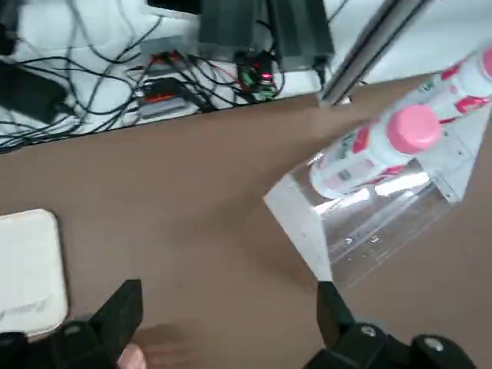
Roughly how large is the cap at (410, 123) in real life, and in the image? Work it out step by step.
True size ~ 3.8 cm
Edges: (403, 109), (424, 150)
Size in pixels = sqrt((424 - 403)**2 + (150 - 109)**2) = 46 px
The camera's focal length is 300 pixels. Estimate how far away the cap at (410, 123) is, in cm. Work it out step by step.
Depth = focal length * true size / size in pixels = 300 * 3.8 / 46 = 24.8 cm
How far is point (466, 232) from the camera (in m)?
0.645
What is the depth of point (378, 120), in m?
0.281
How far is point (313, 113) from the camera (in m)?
0.665
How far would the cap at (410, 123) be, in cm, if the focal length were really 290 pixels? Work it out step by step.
Depth = focal length * true size / size in pixels = 290 * 3.8 / 46 = 24.0 cm
